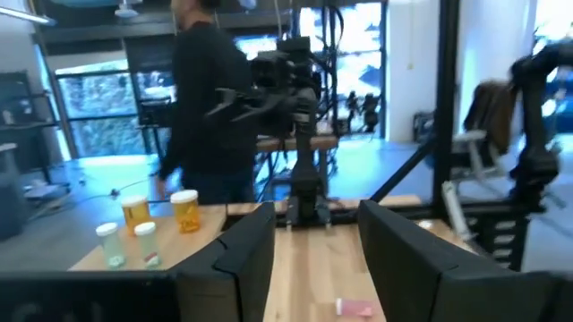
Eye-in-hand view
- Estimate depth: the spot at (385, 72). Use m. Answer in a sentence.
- The camera sees the spot at (385, 72) at a depth of 4.59 m.
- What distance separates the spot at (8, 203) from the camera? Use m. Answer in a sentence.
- Measured from the camera, the spot at (8, 203) is 2.68 m away.
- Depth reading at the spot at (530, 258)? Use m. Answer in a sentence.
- The z-distance from the camera to the spot at (530, 258) is 1.96 m.
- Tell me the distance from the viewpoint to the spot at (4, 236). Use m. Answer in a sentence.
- Looking through the camera, the spot at (4, 236) is about 2.59 m away.
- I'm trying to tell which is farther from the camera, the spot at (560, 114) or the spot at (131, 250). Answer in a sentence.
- Out of the spot at (560, 114) and the spot at (131, 250), the one further from the camera is the spot at (560, 114).
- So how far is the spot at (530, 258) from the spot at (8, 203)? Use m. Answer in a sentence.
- The direct distance between the spot at (530, 258) and the spot at (8, 203) works out to 4.34 m.
